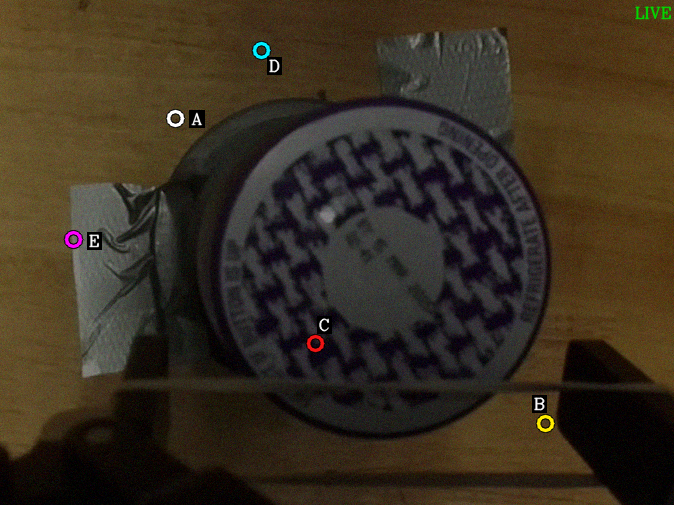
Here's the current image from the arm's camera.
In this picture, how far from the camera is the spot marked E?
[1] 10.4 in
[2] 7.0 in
1
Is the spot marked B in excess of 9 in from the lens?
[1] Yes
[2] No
1
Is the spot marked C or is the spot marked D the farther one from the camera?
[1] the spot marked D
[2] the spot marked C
1
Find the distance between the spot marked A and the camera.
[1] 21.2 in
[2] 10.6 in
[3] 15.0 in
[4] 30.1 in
2
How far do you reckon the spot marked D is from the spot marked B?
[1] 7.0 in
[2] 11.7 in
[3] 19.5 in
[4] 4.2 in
1
